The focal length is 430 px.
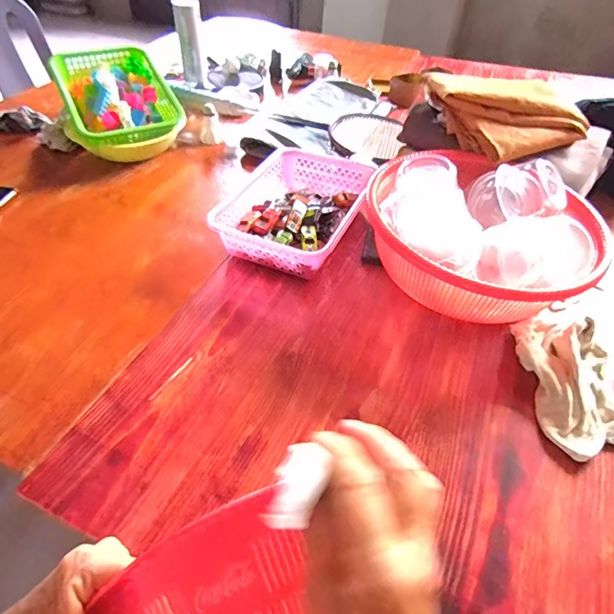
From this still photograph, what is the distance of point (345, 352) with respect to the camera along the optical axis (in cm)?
60.5

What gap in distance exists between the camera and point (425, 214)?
0.631 meters

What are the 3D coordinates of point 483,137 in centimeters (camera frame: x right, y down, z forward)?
(30.4, -29.3, 74.3)

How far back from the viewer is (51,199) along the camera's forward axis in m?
0.861

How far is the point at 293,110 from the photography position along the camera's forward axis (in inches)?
47.19

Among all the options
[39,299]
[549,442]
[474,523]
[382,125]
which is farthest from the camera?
[382,125]

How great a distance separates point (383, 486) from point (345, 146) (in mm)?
937

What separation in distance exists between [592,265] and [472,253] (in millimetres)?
150

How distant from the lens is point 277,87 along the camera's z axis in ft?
4.322

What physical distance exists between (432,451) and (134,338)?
1.399ft

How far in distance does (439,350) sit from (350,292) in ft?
0.544

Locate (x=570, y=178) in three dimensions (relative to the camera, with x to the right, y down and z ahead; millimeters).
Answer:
(455, -222, 744)

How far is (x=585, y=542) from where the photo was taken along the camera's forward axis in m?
0.441

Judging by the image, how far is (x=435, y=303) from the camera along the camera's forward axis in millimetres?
661

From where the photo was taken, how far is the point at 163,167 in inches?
37.53

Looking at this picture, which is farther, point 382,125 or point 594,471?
point 382,125

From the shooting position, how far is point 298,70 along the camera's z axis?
1359 millimetres

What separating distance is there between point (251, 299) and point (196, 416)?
21.2cm

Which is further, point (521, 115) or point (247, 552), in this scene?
point (521, 115)

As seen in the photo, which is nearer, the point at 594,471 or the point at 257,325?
the point at 594,471

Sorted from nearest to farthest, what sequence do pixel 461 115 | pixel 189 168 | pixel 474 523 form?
pixel 474 523 < pixel 461 115 < pixel 189 168

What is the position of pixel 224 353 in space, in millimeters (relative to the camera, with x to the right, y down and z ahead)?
(-115, 65, 598)

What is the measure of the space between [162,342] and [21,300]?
0.257m
